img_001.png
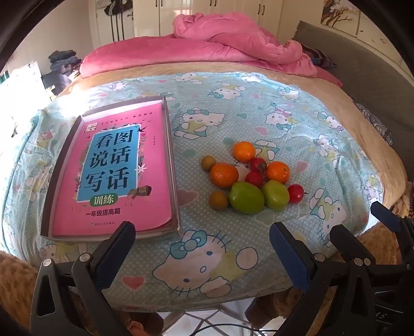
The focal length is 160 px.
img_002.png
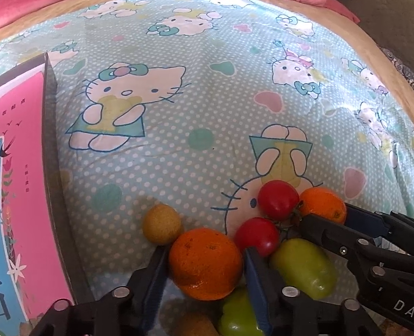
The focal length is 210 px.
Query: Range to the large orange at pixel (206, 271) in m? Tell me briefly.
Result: Roughly 0.093 meters.
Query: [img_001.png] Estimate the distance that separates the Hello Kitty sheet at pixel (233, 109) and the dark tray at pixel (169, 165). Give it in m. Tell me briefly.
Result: 0.239 meters or so.
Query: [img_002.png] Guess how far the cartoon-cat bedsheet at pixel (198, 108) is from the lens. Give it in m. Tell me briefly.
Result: About 0.177 meters.
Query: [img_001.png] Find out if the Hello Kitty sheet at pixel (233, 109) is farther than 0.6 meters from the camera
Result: no
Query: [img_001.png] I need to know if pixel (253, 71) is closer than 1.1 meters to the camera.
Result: yes
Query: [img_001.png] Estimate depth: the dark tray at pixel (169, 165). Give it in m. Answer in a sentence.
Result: It's 0.229 meters away.
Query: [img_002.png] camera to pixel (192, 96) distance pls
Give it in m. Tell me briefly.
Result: Somewhere near 0.182 meters.
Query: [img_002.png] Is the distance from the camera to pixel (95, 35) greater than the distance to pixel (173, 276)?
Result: yes
